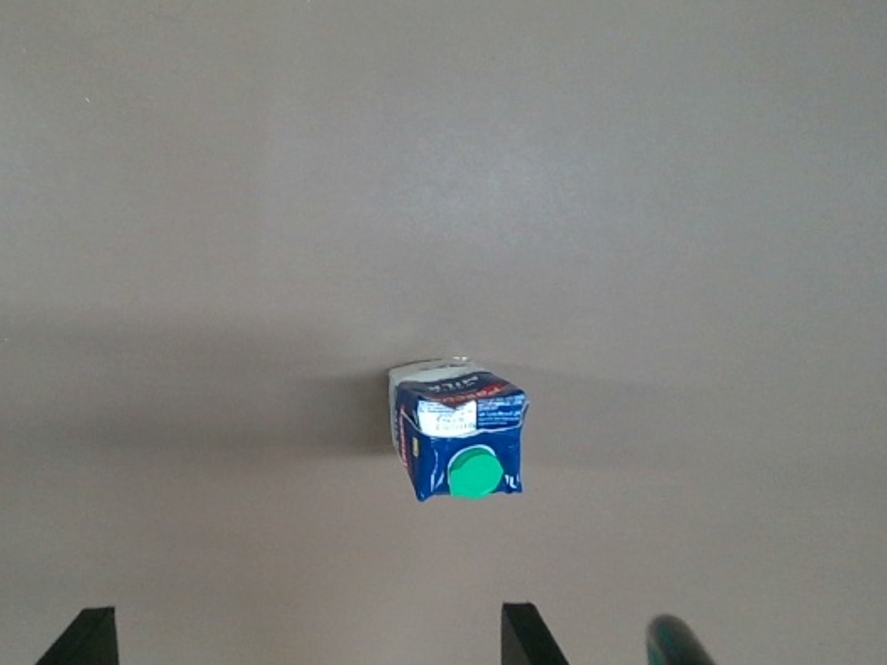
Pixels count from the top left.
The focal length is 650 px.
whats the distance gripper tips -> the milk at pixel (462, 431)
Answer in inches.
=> 9.4 in
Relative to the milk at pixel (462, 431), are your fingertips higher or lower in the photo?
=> lower
